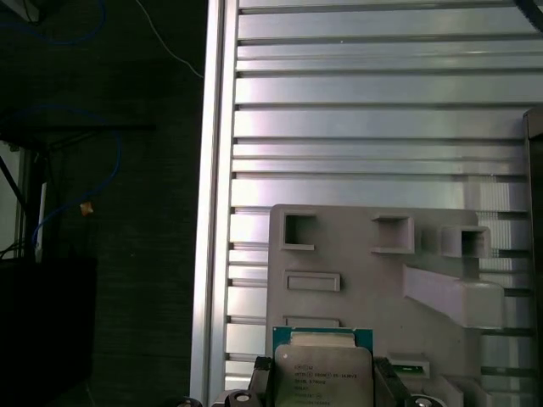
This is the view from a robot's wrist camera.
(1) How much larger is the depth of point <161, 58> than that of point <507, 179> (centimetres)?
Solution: 84.3 cm
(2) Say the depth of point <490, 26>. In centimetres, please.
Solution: 36.4 cm
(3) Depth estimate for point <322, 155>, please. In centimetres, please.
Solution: 36.8 cm
